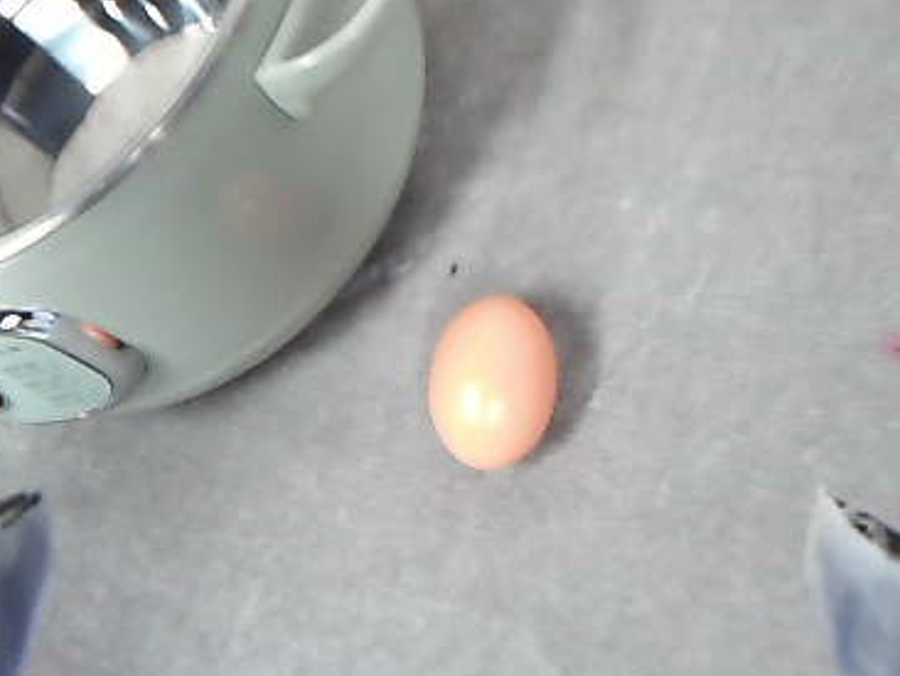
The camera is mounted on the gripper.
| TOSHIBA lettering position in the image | no TOSHIBA lettering in view |
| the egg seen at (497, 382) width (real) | 4.4 centimetres |
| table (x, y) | (829, 92) |
